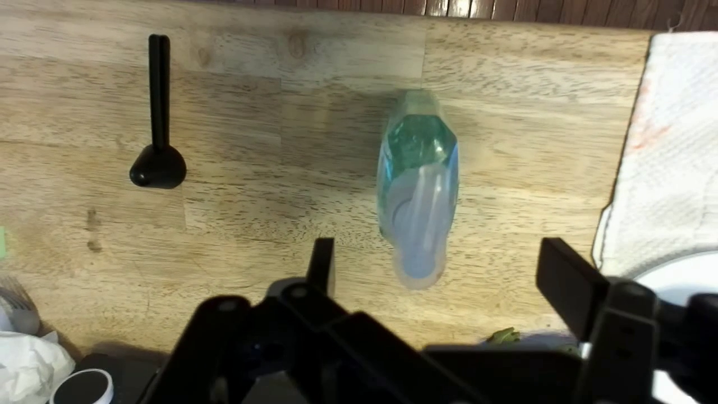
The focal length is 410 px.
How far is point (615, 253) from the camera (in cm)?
30.9
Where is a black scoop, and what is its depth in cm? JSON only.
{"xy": [160, 112], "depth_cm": 30.3}
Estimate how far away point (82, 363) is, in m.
0.377
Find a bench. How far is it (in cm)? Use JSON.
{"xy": [253, 168], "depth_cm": 31.8}
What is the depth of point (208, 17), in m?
0.281
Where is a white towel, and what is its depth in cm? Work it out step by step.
Position in the image: (673, 141)
Edges: (654, 35), (654, 260)
Apparent span = 260 − 35 = 225 px
Actual span ≈ 15.9 cm
Distance from the camera = focal length × actual span ÷ apparent span = 410 × 15.9 ÷ 225 = 29.0 cm
